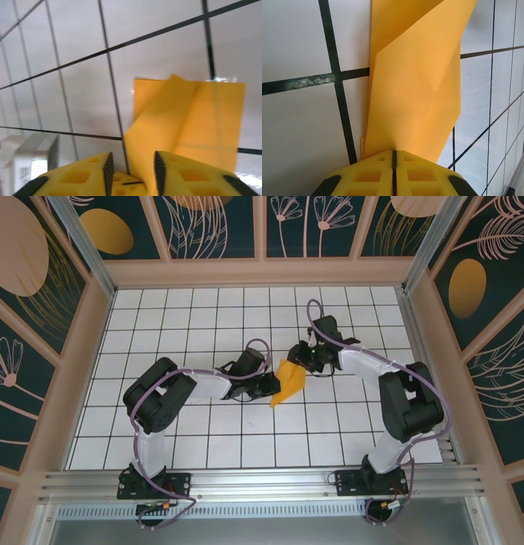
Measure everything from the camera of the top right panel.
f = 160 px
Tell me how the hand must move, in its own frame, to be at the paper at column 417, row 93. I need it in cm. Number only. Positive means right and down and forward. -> 1.3, -3.3, 1.8
